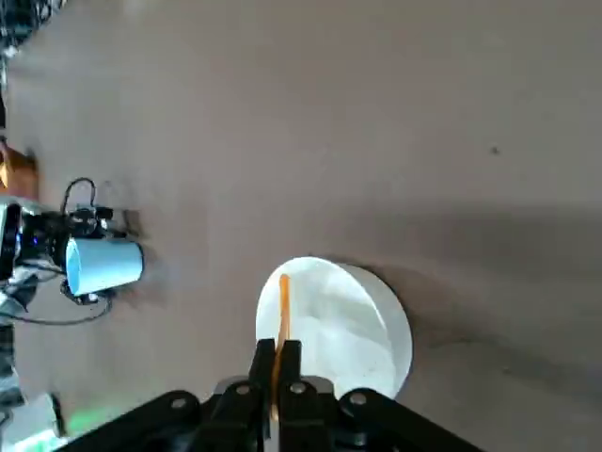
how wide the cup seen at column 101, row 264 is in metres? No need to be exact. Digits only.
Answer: 0.07
